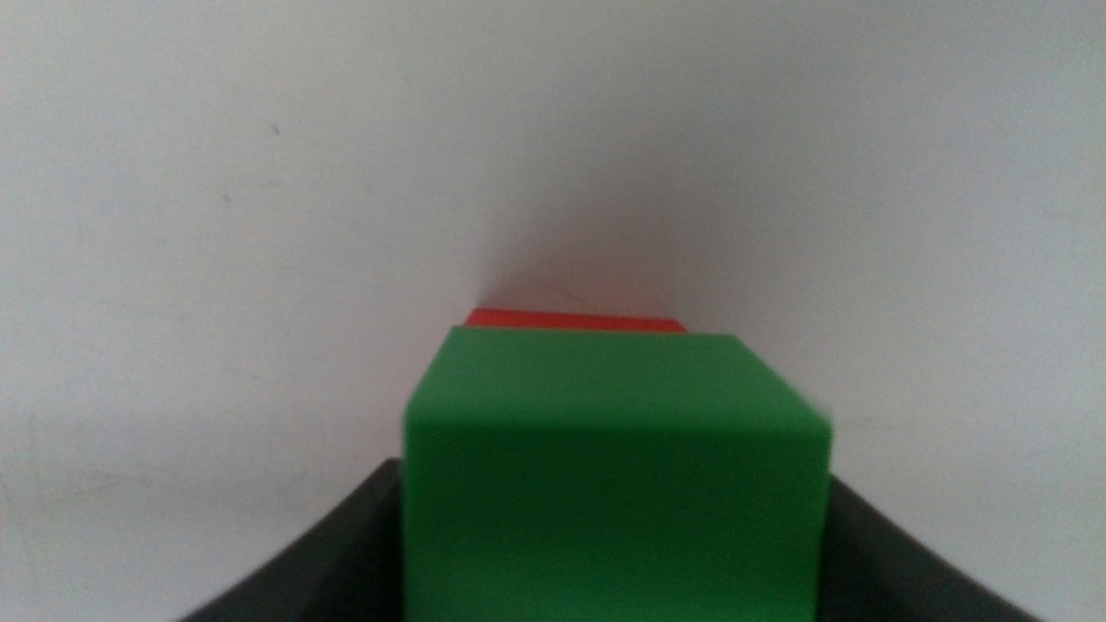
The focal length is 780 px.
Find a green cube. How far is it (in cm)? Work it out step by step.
Location: (616, 451)
Edge pixels: (403, 474), (828, 474)
Span in the image = 828 - 403 = 425 px
True span ≈ 5.3 cm
Distance = focal length · true span / span in the image = 780 · 5.3 / 425 = 9.7 cm
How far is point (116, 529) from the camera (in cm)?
18.7
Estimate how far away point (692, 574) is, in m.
0.10
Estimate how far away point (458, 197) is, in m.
0.18
